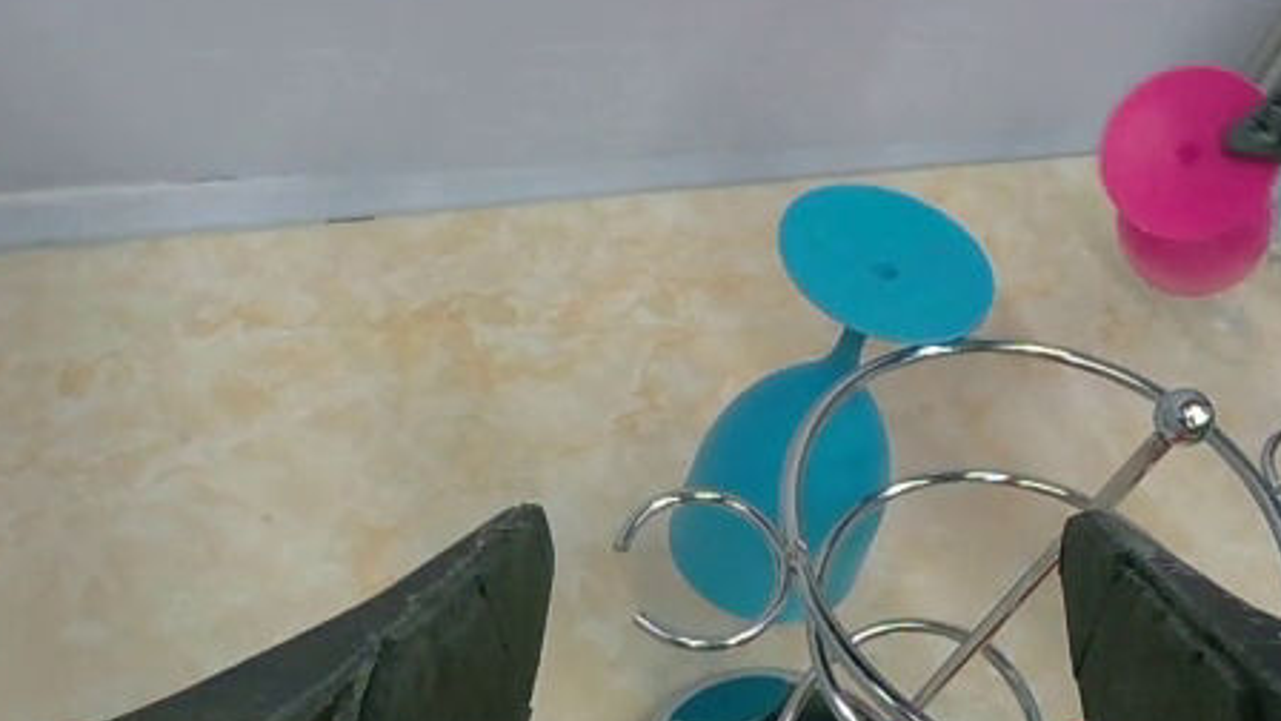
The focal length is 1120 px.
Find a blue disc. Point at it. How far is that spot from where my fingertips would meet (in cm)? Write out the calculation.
Where the fingertips would meet: at (808, 537), depth ≈ 14.9 cm
Blue disc: at (873, 256), depth ≈ 37.5 cm
Forward = object depth - fingertip depth = 37.5 - 14.9 = 22.6 cm
Right of the fingertips ≈ 2.3 cm
Down from the fingertips ≈ -6.5 cm
Straight-line distance = √(forward² + right² + down²) = √(22.6² + 2.3² + (-6.5)²) = 23.6 cm
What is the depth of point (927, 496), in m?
0.628
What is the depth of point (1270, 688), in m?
0.086
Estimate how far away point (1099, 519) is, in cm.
13.8
